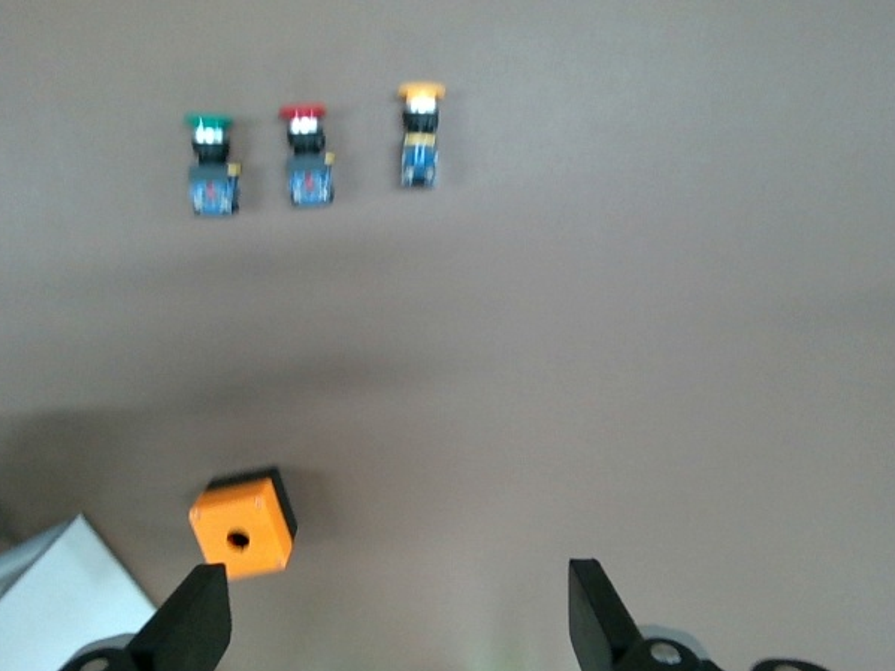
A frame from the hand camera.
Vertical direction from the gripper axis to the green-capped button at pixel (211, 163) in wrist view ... Up
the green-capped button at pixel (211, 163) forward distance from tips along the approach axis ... 0.335 metres
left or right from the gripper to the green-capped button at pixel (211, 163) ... Left
